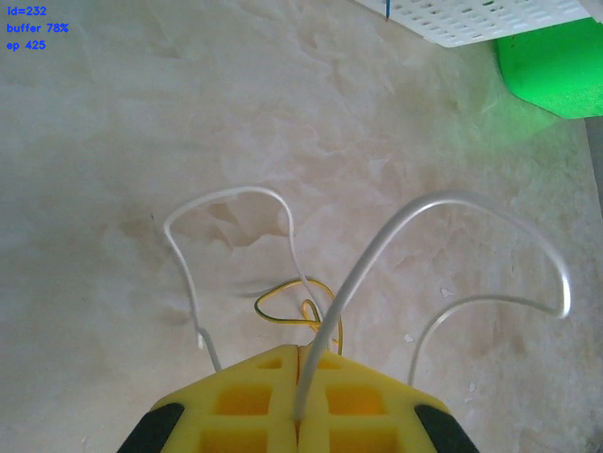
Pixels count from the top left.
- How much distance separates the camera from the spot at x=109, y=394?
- 0.126m
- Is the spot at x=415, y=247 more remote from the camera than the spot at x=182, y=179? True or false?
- true
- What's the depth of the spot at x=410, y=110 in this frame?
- 0.260m
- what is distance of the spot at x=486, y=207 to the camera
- 0.297m
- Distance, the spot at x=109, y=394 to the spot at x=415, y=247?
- 0.190m
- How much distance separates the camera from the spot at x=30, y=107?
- 0.122m
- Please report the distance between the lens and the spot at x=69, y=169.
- 0.127m
